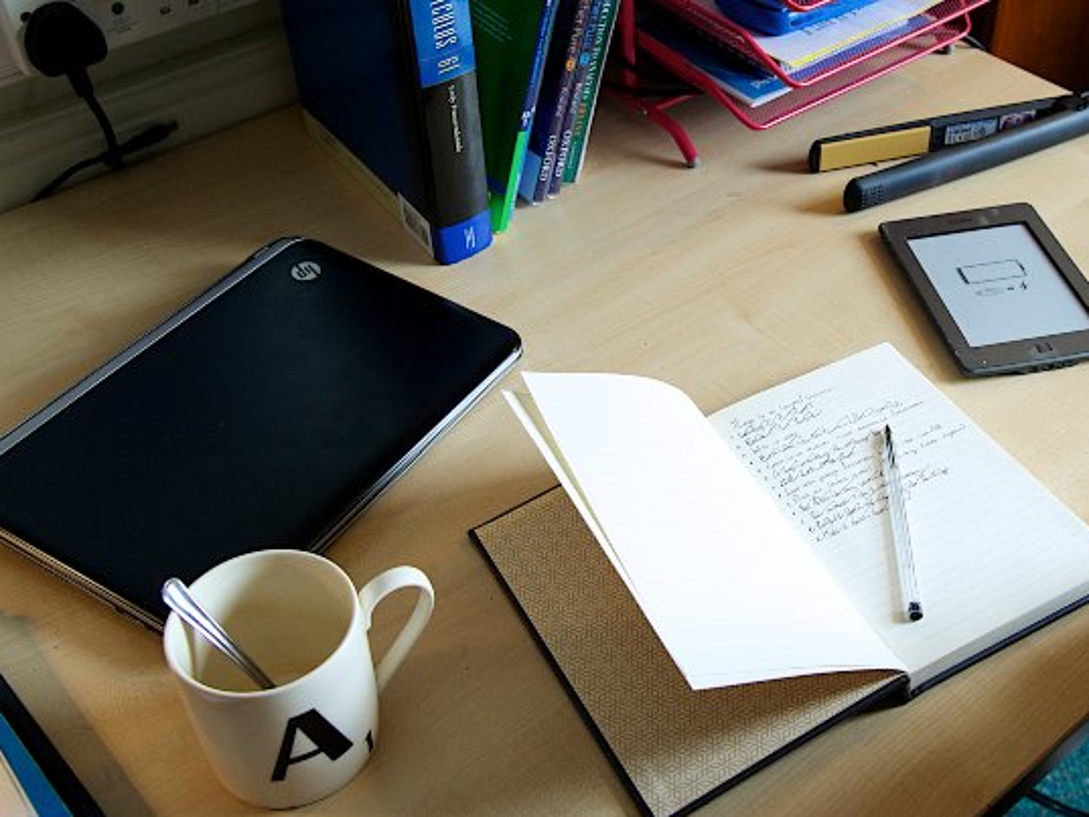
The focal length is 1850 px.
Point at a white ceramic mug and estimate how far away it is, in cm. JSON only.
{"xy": [299, 665], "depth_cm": 89.8}
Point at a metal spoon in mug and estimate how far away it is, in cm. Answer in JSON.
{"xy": [211, 629], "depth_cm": 84.1}
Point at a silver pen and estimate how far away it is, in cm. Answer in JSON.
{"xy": [901, 530], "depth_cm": 98.5}
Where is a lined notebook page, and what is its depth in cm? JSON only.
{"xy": [946, 507], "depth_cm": 100.0}
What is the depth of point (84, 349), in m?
1.096
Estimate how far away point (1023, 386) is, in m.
1.086
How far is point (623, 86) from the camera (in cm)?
132.9
